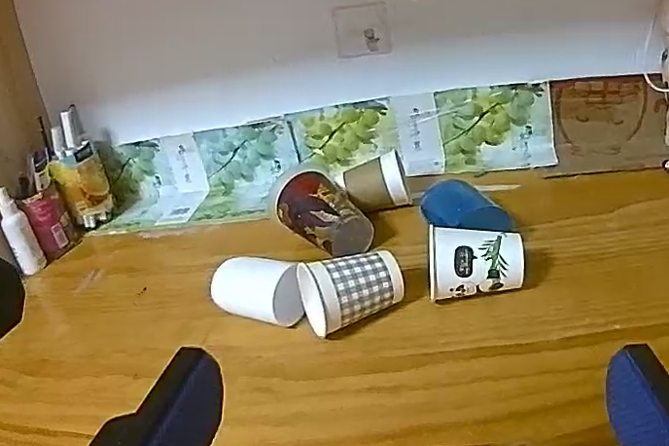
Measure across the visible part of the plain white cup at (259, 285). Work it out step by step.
Real span: about 5.9 cm
Edges: (254, 318), (264, 258)
Span in the image = sqrt((264 - 254)^2 + (318 - 258)^2) = 61 px
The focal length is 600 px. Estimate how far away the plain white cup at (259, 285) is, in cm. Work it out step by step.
Depth = focal length * real span / span in the image = 600 * 5.9 / 61 = 58.0 cm
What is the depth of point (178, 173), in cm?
87.8
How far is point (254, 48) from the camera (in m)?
0.780
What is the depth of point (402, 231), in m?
0.696
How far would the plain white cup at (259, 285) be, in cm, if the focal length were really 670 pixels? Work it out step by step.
Depth = focal length * real span / span in the image = 670 * 5.9 / 61 = 64.8 cm
